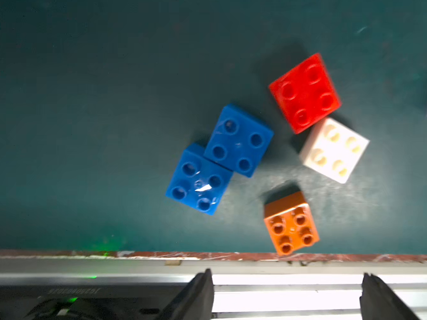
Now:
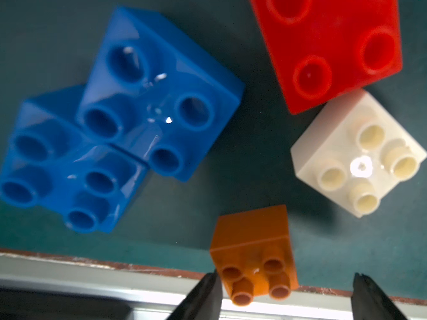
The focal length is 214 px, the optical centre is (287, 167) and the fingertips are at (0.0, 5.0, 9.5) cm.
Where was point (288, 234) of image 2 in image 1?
[306, 202]
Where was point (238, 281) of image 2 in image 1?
[282, 235]
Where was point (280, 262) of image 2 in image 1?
[305, 217]
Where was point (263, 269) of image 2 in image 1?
[295, 225]
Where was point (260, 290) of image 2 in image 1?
[296, 241]
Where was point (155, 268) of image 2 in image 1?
[225, 254]
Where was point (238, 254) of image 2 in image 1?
[280, 218]
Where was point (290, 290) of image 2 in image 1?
[314, 237]
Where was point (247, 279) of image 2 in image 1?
[287, 234]
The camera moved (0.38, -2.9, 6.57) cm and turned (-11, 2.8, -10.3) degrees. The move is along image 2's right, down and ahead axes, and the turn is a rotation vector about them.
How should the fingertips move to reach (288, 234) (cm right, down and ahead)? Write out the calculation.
Same point in image 1: (306, 202)
Lens distortion: small
Without the rotation = (306, 202) rotated by (11, -2.8, 10.3) degrees = (293, 163)
Parallax in y = 163 − 234 = -71 px
Pixels from centre = 163 − 167 = -4 px
Depth = (focal length × move down − pixels from centre × move ahead) ÷ parallax = (214 × (-2.9) − (-4) × 6.57) ÷ (-71) = (-620.6 − (-26.28)) ÷ (-71) = -594.32 ÷ (-71) = 8.4 cm
Right of the camera = (x − centre x) × depth ÷ focal length = (288 − 287) × 8.4 ÷ 214 = 0.0 cm
Down from the camera = (y − centre y) × depth ÷ focal length = (234 − 167) × 8.4 ÷ 214 = 2.6 cm
From the fingertips = (right, down, depth) − fingertips = (0.0, 2.6, 8.4) − (0.0, 5.0, 9.5) = (0.0, -2.4, -1.1) cm
Between the fingers? no
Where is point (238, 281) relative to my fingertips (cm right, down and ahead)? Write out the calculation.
Same point in image 1: (282, 235)
Lens distortion: small
Without the rotation = (282, 235) rotated by (11, -2.8, 10.3) degrees = (264, 189)
Parallax in y = 189 − 281 = -92 px
Pixels from centre = 189 − 167 = 22 px
Depth = (focal length × move down − pixels from centre × move ahead) ÷ parallax = (214 × (-2.9) − 22 × 6.57) ÷ (-92) = (-620.6 − 144.54) ÷ (-92) = -765.14 ÷ (-92) = 8.3 cm
Right of the camera ≈ -1.9 cm
Down from the camera ≈ 4.2 cm
From the fingertips = (right, down, depth) − fingertips = (-1.9, 4.2, 8.3) − (0.0, 5.0, 9.5) = (-1.9, -0.8, -1.2) cm
Between the fingers? maybe
